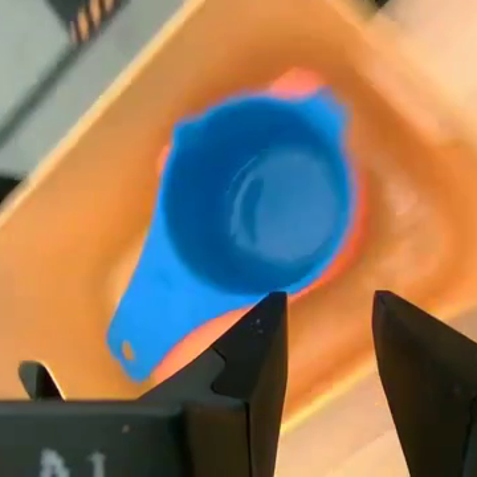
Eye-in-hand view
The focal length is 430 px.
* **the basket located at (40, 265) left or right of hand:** left
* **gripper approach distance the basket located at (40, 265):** 0.081 meters
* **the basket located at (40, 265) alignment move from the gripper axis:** 0.125 meters left, 0.020 meters down
